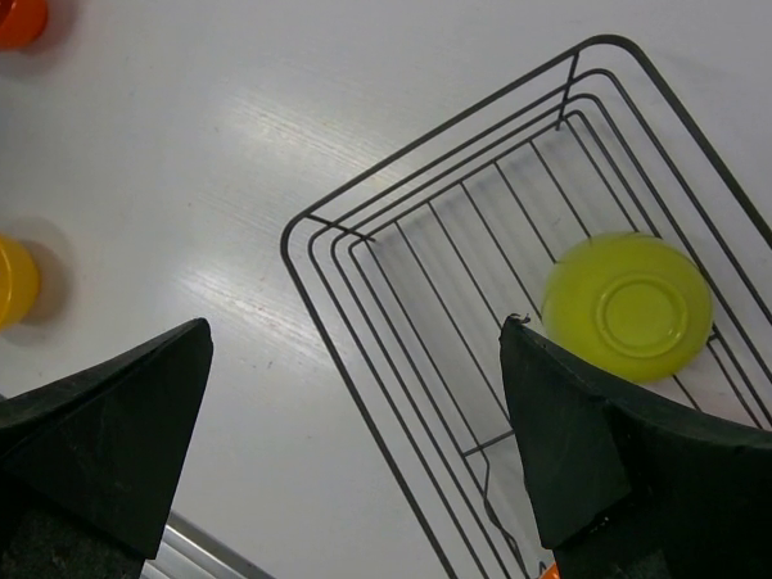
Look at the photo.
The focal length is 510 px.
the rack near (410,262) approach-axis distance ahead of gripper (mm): 198
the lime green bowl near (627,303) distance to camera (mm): 318
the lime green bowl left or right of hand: right
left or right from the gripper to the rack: right
